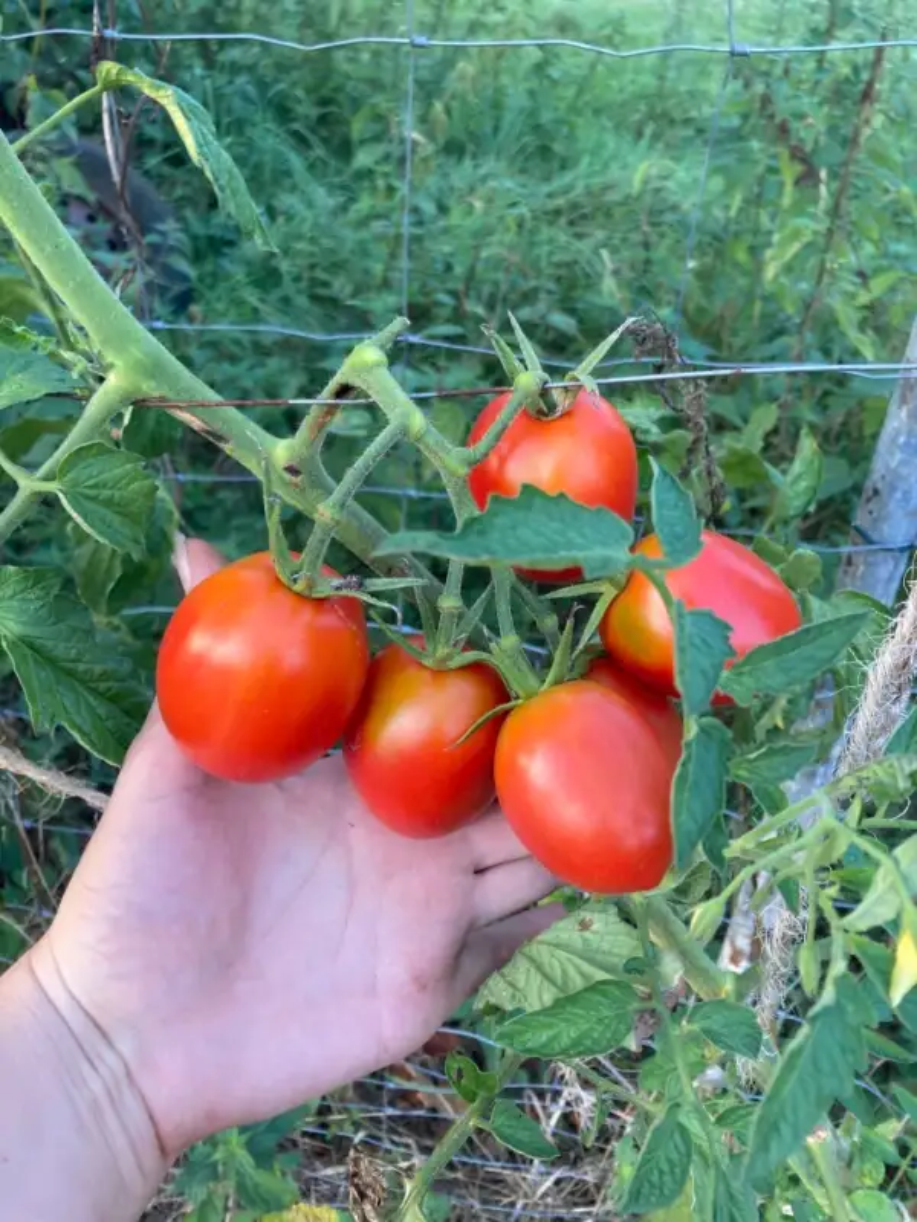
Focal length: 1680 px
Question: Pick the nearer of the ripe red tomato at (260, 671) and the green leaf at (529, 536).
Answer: the green leaf

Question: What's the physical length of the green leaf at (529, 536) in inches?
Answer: ~2.1 in

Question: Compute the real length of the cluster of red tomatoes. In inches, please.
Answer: ~6.6 in

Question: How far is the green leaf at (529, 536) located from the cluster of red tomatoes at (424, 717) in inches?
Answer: ~4.2 in

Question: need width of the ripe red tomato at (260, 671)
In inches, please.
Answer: ~2.1 in

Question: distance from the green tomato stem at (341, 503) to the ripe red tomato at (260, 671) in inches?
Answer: ~2.0 in

